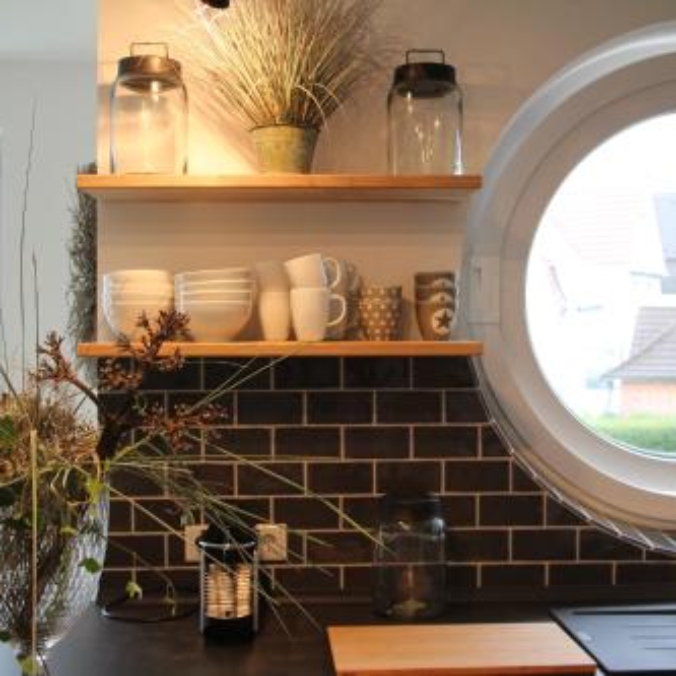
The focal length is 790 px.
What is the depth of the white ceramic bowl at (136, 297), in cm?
137.3
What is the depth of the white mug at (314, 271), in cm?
137.1
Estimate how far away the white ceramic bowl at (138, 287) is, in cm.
137.3
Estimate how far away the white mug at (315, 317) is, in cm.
135.8
